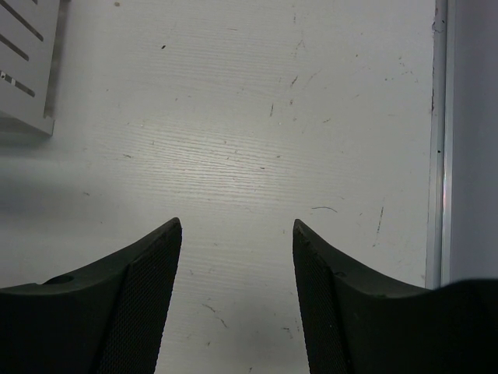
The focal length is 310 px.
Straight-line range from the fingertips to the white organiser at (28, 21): 32.1 cm.
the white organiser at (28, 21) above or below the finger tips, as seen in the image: Above.
